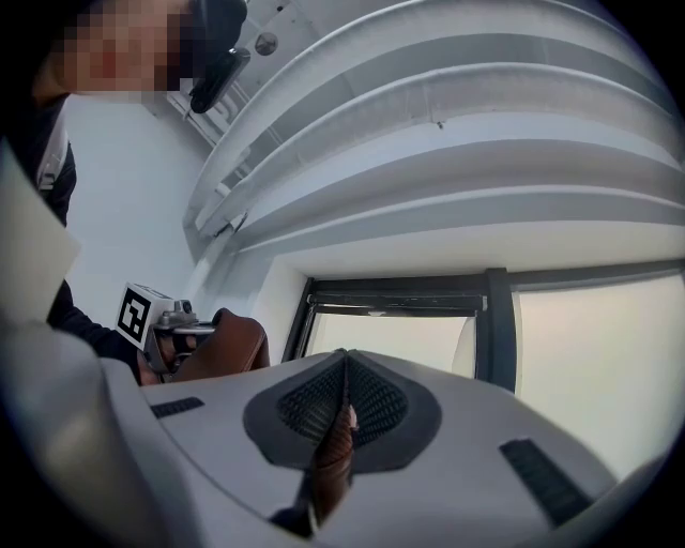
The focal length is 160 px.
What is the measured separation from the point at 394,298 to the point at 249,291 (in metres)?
0.700

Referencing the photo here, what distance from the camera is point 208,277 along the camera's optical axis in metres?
1.050

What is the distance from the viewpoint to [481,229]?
1.134ft

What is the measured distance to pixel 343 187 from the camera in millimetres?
620

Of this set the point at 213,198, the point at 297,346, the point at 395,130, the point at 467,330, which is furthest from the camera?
the point at 213,198

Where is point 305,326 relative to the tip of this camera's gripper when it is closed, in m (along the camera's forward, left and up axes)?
(0.730, 0.201, -0.245)

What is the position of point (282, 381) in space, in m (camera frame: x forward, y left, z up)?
(0.061, 0.027, -0.049)

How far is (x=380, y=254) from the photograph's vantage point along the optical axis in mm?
570

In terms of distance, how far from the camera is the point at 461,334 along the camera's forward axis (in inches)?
19.86

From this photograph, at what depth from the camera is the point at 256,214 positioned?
982mm

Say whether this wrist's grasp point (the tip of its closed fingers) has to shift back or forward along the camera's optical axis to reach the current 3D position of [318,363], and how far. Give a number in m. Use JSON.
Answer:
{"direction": "back", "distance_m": 0.020}

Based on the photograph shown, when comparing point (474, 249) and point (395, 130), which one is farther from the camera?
point (474, 249)

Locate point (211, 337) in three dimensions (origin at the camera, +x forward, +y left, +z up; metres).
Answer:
(0.147, 0.152, -0.075)

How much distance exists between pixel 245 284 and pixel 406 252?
2.779 feet

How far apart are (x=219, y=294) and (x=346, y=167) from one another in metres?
1.198

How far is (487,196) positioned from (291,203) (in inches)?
31.67

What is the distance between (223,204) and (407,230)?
993 mm

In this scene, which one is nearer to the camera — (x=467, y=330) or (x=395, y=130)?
(x=395, y=130)

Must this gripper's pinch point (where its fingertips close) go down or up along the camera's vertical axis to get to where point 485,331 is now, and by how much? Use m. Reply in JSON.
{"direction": "down", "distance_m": 0.147}

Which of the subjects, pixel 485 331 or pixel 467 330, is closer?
pixel 485 331

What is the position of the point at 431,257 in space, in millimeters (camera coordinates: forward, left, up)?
(517, -303, 50)

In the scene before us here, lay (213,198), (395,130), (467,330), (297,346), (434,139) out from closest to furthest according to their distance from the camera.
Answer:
(395,130) < (434,139) < (467,330) < (297,346) < (213,198)

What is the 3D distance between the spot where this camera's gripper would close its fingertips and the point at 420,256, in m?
0.510

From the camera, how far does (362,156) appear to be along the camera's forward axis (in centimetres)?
53.9

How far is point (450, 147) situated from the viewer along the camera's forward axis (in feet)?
1.227

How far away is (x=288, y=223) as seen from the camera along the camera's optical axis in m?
0.896

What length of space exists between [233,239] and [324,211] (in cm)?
95.2
